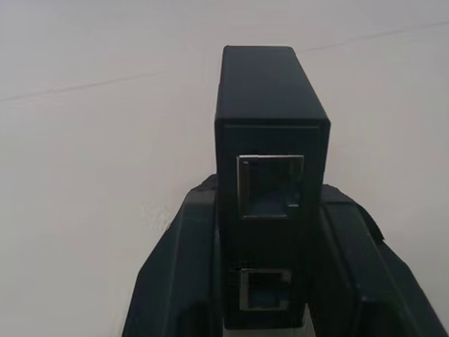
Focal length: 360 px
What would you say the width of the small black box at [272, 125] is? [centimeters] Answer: 2.0 cm
